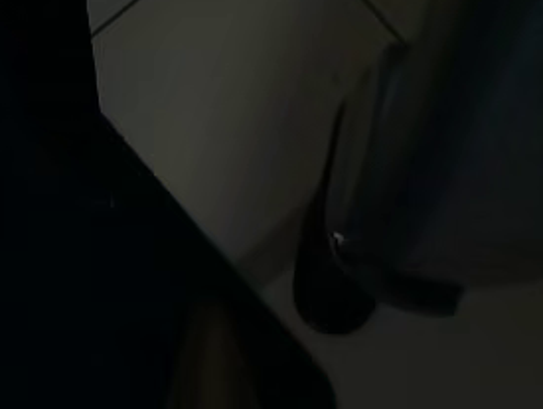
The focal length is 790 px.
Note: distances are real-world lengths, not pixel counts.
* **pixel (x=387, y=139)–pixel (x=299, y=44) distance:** 42.0cm
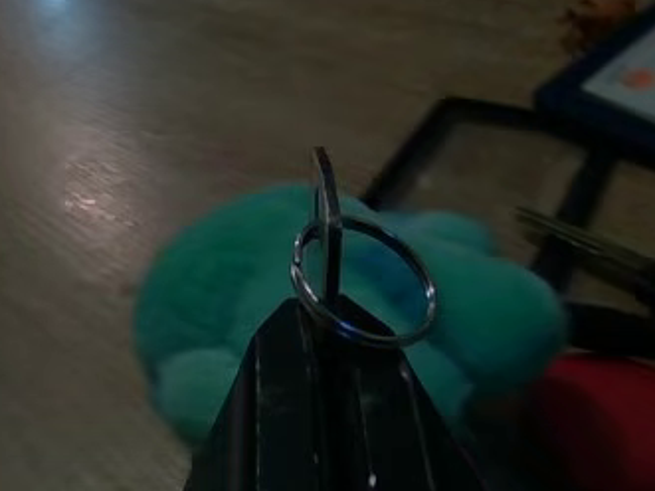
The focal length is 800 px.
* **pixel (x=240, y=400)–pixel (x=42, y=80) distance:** 34.6cm
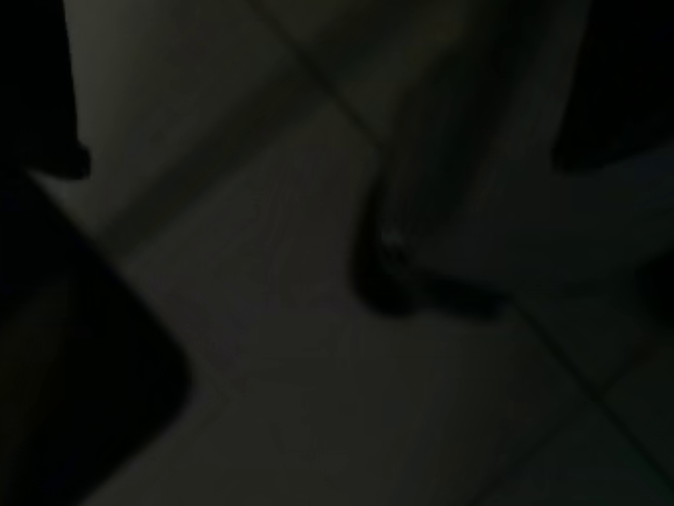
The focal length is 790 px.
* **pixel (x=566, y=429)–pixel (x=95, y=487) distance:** 36.3cm
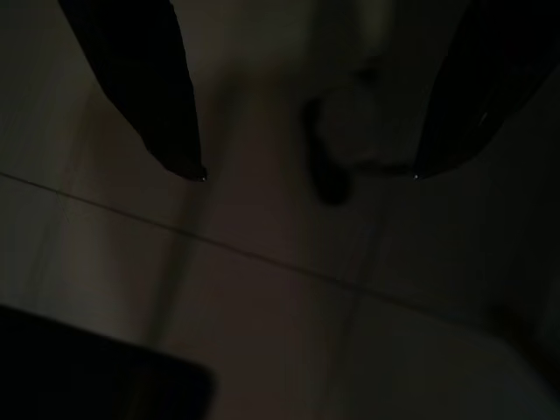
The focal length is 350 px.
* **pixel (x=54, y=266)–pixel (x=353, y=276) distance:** 55.5cm
